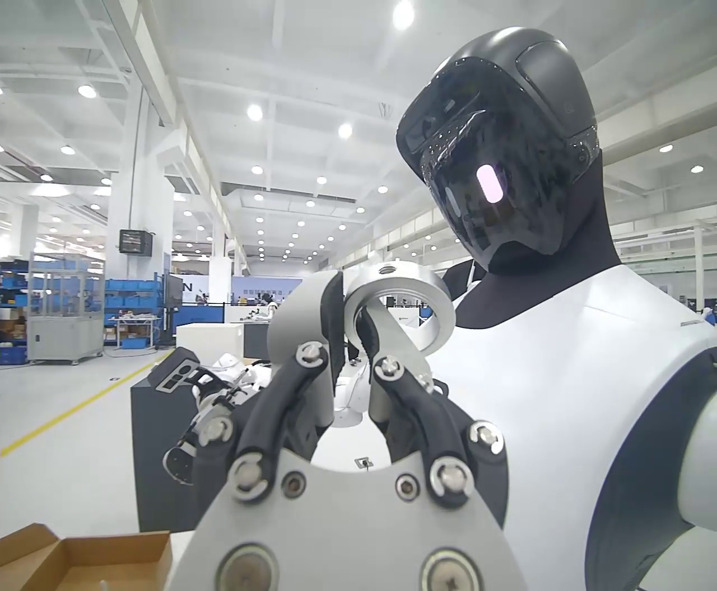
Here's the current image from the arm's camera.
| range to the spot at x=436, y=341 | 0.13 meters |
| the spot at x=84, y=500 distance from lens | 1.48 meters |
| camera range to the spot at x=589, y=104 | 0.22 meters |
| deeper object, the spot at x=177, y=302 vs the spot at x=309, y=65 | the spot at x=177, y=302 |
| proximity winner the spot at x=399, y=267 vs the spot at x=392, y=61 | the spot at x=399, y=267 |
